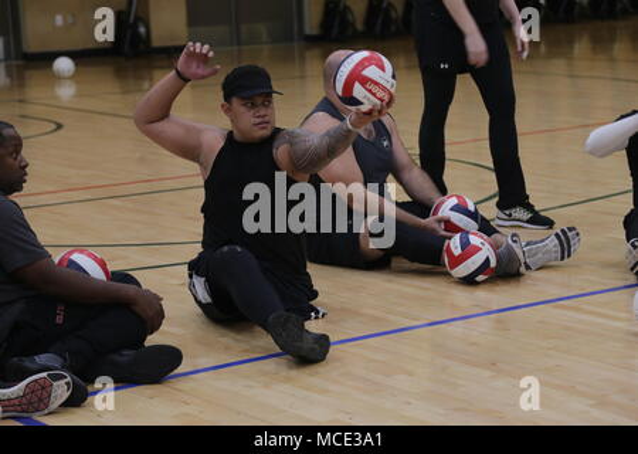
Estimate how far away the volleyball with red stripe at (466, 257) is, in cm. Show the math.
Edge pixels: (443, 256), (496, 256)
Real size ≈ 22.9 cm
Apparent size = 496 − 443 = 53 px
Focal length ≈ 2170 px
Depth = focal length × real size ÷ apparent size = 2170 × 22.9 ÷ 53 = 937.6 cm
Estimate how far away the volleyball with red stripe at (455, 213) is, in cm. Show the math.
Edge pixels: (430, 215), (479, 215)
Real size ≈ 22.4 cm
Apparent size = 479 − 430 = 49 px
Depth = focal length × real size ÷ apparent size = 2170 × 22.4 ÷ 49 = 992.0 cm
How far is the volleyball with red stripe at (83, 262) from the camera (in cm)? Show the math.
Edge pixels: (57, 258), (110, 276)
Real size ≈ 21.5 cm
Apparent size = √((110 − 57)² + (276 − 258)²) = 56 px
Depth = focal length × real size ÷ apparent size = 2170 × 21.5 ÷ 56 = 833.1 cm
